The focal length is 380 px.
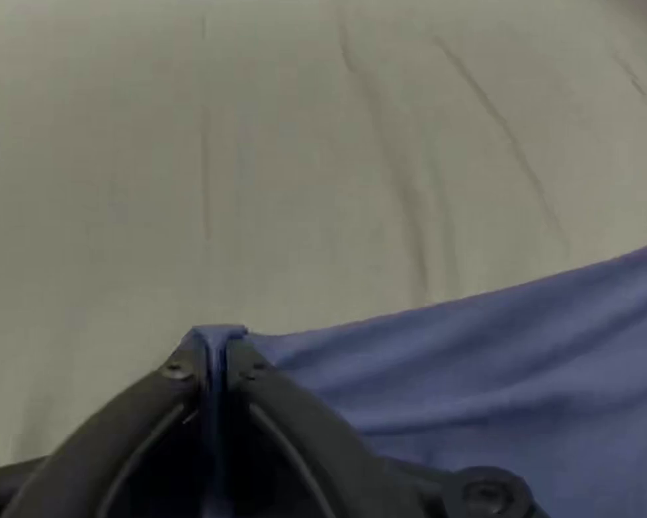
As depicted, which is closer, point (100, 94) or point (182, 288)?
point (182, 288)

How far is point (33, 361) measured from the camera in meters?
0.136

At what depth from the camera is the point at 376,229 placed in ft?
0.638

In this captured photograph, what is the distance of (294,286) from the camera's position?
0.175m

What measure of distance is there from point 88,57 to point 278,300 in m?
0.280

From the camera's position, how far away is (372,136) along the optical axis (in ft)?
0.743

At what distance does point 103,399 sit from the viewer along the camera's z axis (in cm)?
13.6

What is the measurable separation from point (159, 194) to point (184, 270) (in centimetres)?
5.1

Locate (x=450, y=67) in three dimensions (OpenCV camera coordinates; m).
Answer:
(0.113, -0.148, 0.277)

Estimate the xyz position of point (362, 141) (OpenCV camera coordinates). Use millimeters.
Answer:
(26, -70, 224)

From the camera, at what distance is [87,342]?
0.481ft

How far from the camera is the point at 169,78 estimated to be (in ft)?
0.791

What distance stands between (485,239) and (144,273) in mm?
178

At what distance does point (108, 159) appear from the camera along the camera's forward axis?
7.79 inches

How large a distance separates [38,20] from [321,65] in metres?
0.367

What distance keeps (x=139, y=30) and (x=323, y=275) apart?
297 mm

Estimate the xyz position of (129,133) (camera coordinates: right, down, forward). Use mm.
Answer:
(-124, -80, 210)

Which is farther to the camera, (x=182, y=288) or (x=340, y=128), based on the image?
(x=340, y=128)

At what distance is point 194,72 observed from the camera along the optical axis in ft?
0.809

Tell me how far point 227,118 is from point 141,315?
13.8cm

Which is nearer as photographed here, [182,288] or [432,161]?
[182,288]
